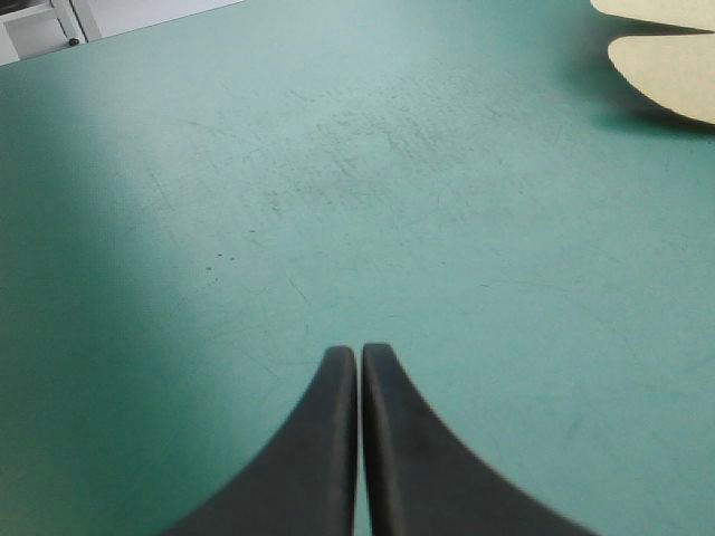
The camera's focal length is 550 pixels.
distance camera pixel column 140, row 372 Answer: Pixel column 140, row 372 has a depth from the camera of 31.8 cm.
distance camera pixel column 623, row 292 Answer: Pixel column 623, row 292 has a depth from the camera of 33.3 cm.
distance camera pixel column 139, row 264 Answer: Pixel column 139, row 264 has a depth from the camera of 38.0 cm.
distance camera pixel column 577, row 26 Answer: Pixel column 577, row 26 has a depth from the camera of 58.1 cm.
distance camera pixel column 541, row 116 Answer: Pixel column 541, row 116 has a depth from the camera of 47.0 cm.
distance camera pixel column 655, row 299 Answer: Pixel column 655, row 299 has a depth from the camera of 32.7 cm.
